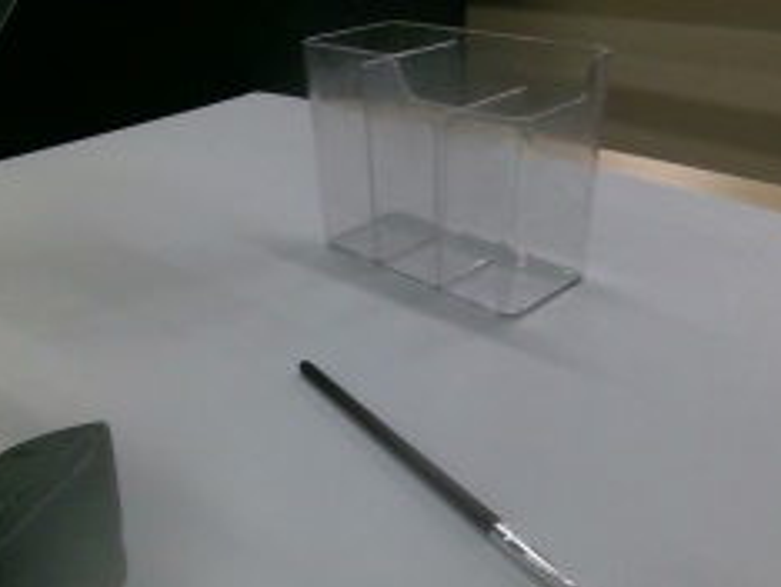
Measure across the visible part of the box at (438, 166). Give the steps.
Physical size ≈ 13.0 cm
Endpoints: (319, 153), (591, 184)
Apparent size = sqrt((591 - 319)^2 + (184 - 153)^2) = 274 px
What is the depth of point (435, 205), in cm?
31.0
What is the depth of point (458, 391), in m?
0.272
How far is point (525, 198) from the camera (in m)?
0.284
